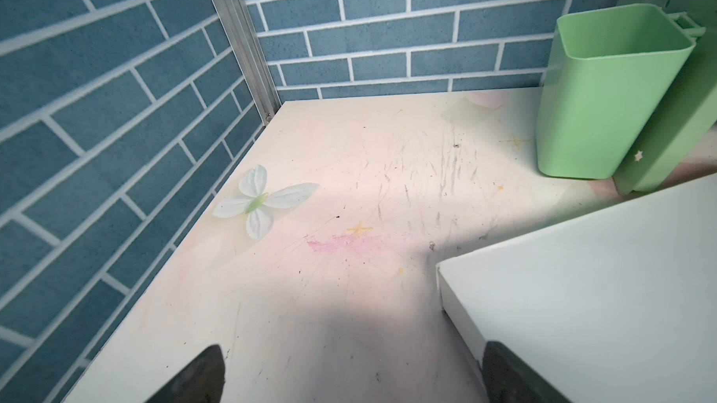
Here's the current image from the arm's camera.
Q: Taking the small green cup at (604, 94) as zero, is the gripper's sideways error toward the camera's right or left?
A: Left.
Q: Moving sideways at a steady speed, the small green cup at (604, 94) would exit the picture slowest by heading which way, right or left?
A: Left.
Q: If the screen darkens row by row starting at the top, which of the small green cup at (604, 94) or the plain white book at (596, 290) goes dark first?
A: The small green cup.
